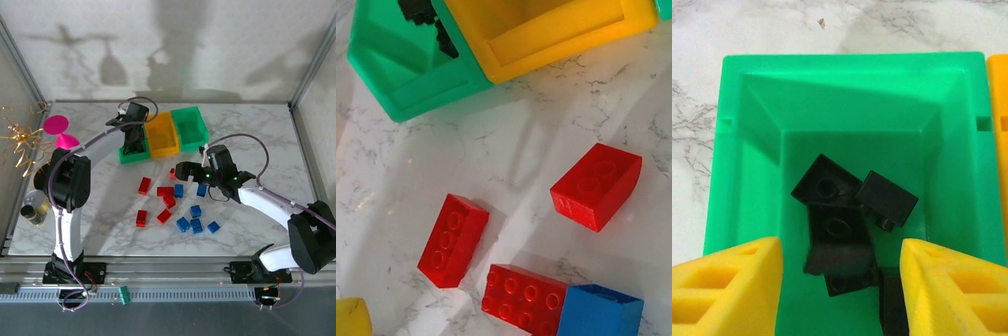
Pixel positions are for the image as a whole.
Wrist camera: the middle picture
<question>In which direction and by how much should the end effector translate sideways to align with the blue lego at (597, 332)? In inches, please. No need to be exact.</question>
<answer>1 in to the right</answer>
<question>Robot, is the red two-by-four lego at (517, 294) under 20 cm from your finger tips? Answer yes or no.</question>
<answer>yes</answer>
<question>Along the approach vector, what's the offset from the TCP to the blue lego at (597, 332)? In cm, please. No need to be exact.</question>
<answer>about 5 cm</answer>
